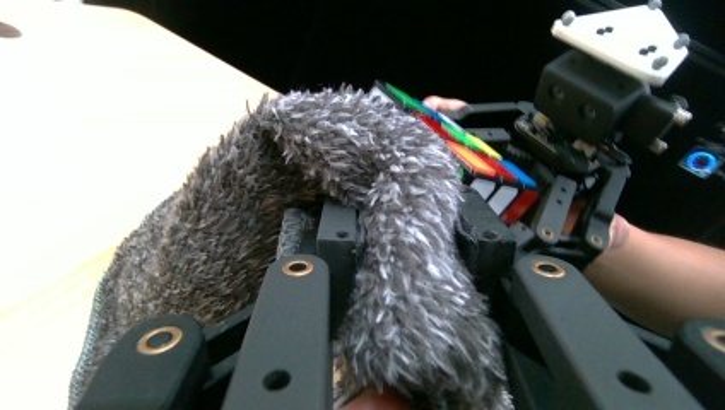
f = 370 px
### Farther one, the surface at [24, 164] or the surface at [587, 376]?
surface at [24, 164]

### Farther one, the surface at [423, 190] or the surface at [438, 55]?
surface at [438, 55]

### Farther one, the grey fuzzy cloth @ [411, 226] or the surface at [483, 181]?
surface at [483, 181]

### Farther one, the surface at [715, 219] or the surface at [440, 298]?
surface at [715, 219]

